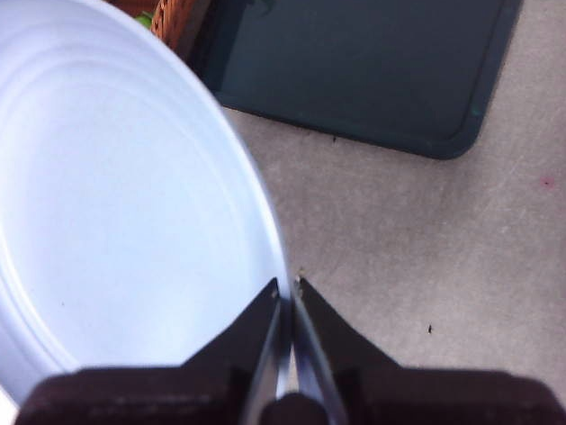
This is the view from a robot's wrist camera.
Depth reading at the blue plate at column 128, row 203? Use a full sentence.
The camera sees the blue plate at column 128, row 203 at a depth of 0.164 m.
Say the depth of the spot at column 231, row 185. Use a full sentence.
From where the picture was taken, the spot at column 231, row 185 is about 0.143 m away.
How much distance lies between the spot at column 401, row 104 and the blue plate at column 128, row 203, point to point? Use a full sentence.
The vector from the spot at column 401, row 104 to the blue plate at column 128, row 203 has a length of 0.241 m.
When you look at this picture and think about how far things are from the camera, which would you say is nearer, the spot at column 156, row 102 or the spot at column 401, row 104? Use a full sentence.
Comparing how far the spot at column 156, row 102 and the spot at column 401, row 104 are from the camera, the nearer is the spot at column 156, row 102.
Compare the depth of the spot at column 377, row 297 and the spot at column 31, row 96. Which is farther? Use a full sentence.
Between the spot at column 377, row 297 and the spot at column 31, row 96, the more distant from the lens is the spot at column 377, row 297.
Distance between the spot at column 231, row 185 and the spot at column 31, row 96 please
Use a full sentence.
The actual distance between the spot at column 231, row 185 and the spot at column 31, row 96 is close to 0.091 m.
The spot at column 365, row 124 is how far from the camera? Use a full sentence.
The distance between the lens and the spot at column 365, row 124 is 0.332 m.
